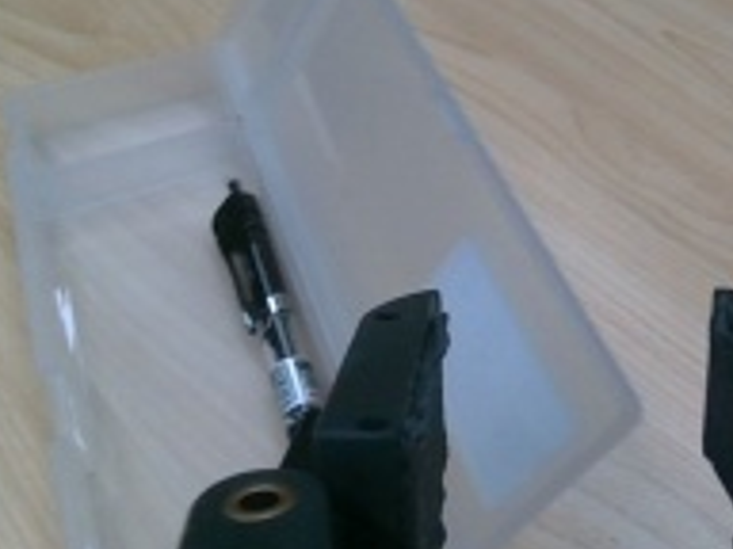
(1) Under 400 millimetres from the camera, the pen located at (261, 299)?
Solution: Yes
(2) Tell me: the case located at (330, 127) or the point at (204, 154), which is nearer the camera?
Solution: The case located at (330, 127) is closer to the camera.
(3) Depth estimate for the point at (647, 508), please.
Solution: 208 millimetres.
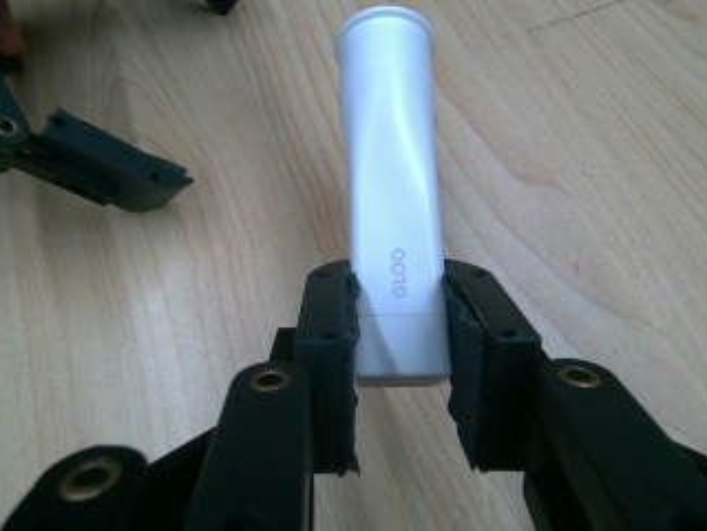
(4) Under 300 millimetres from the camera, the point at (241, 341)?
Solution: Yes
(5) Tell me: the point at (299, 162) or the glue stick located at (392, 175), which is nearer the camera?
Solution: The glue stick located at (392, 175) is closer to the camera.
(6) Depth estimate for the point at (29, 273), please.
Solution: 151 millimetres.
